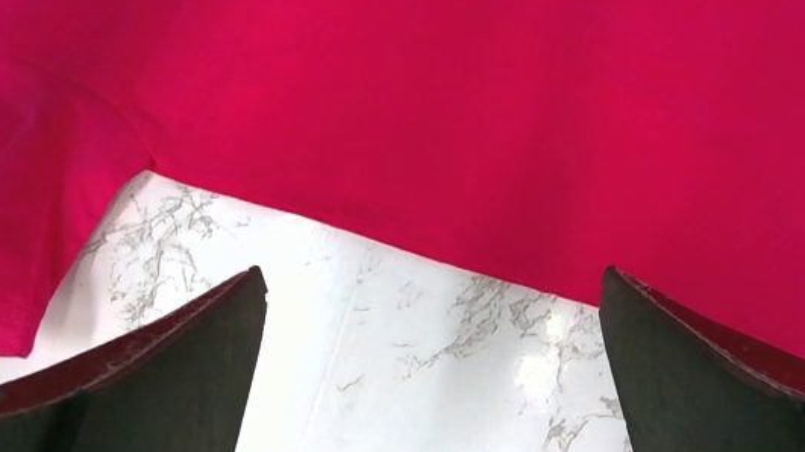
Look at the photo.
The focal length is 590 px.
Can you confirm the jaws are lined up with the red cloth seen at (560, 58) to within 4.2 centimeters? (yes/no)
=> no
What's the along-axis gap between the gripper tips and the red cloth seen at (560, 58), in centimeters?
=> 16.1 centimeters from the fingertips.
